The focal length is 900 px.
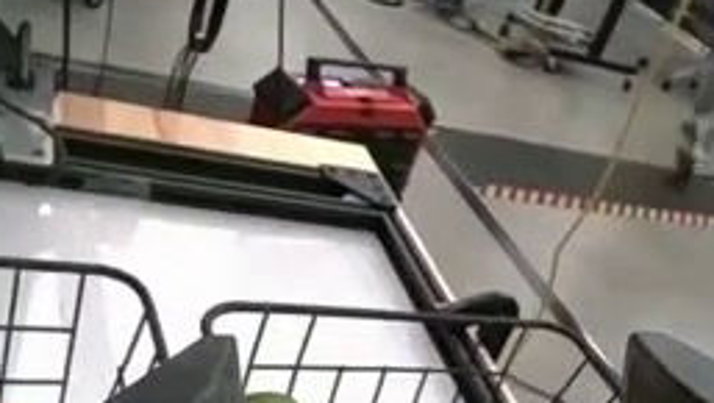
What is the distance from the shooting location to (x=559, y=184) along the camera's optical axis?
3785mm

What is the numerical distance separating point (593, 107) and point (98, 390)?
470.9cm

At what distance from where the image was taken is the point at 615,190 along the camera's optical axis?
3944mm

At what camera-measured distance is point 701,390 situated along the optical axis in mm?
88

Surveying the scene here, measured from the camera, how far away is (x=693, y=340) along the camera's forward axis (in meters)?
2.939

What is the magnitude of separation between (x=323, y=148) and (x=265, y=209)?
15.7cm

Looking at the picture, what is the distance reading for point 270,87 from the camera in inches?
104.19

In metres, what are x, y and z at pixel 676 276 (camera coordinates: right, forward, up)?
(1.185, 3.346, -0.280)

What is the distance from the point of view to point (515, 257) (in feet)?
9.571

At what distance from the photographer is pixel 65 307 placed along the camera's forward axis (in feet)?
1.953

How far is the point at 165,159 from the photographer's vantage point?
2.653ft

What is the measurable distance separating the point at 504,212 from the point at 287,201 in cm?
259.2

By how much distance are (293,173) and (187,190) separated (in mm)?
124

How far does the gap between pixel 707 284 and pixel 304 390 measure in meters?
3.103

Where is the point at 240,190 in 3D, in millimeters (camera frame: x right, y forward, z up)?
(-102, 792, 9)

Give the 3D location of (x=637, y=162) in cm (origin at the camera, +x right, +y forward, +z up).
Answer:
(136.2, 439.4, 18.7)

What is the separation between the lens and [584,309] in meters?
2.888
